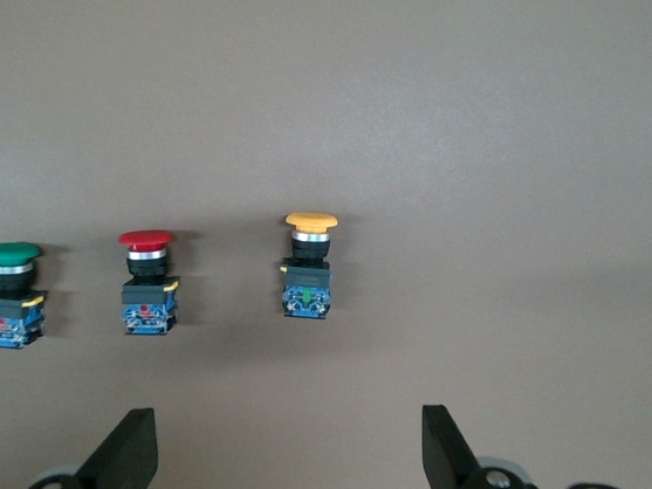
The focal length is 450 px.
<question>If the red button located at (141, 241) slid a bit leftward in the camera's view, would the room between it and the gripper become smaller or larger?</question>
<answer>larger</answer>
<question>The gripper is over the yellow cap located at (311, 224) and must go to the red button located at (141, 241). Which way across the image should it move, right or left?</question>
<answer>left</answer>
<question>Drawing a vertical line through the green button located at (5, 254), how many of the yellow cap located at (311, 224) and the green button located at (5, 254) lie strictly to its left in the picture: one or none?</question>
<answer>none</answer>
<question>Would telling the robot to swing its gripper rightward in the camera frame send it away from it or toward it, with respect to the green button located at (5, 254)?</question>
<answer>away from it</answer>
